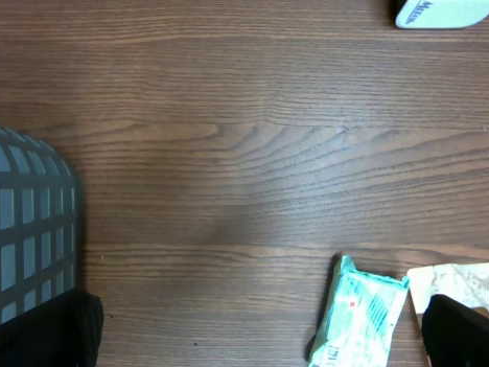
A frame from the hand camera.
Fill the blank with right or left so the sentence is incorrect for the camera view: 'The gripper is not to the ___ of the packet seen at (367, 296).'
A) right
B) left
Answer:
B
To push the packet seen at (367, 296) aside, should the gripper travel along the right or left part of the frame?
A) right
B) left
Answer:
A
